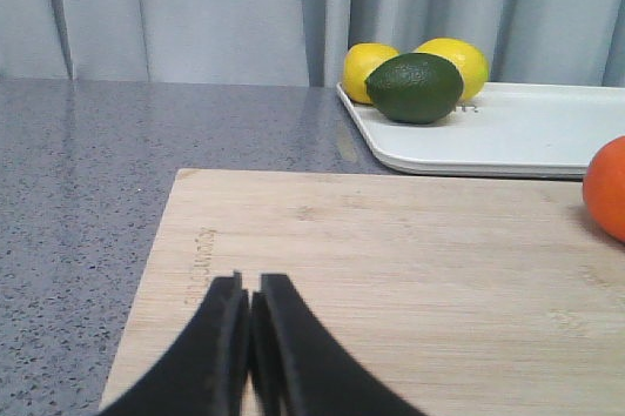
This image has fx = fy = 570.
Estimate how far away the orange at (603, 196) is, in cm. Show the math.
Physical size: about 4.8 cm
Opposite edges: (603, 146), (603, 230)
Size in the image = 230 - 146 = 84 px
Depth = focal length * physical size / size in the image = 570 * 4.8 / 84 = 32.6 cm
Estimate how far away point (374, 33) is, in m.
0.700
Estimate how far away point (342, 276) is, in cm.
26.6
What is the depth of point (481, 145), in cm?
49.1
